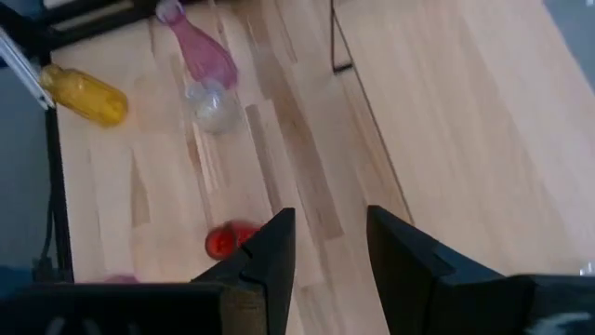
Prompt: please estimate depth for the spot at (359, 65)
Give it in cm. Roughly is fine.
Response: 31 cm.

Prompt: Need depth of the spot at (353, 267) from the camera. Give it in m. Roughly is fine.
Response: 0.41 m.

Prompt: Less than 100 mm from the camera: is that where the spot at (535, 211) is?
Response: Nope.

